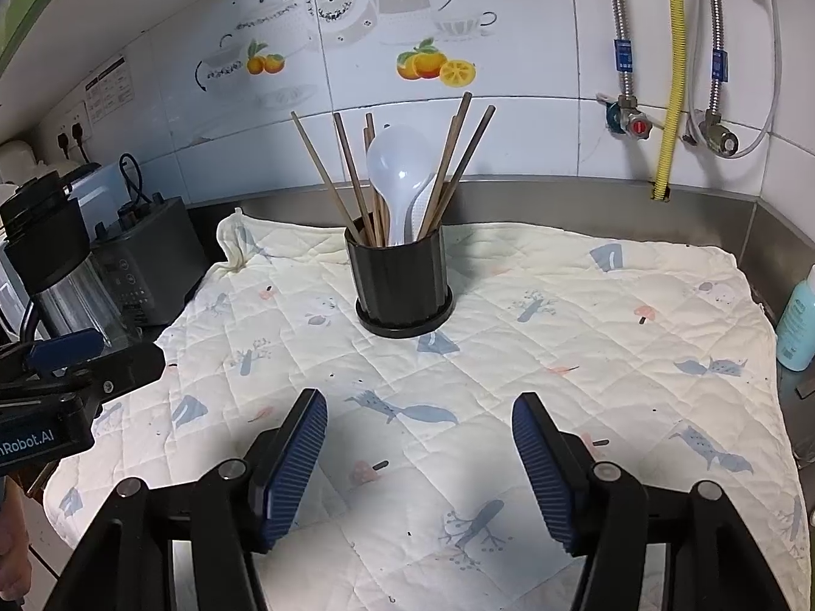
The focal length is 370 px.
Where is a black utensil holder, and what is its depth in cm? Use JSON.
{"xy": [403, 292], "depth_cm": 37.6}
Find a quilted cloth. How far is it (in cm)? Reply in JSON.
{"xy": [420, 552], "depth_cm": 21.5}
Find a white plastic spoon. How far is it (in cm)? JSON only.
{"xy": [403, 160], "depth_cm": 39.6}
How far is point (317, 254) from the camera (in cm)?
56.1
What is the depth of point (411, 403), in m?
0.331
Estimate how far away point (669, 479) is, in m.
0.220
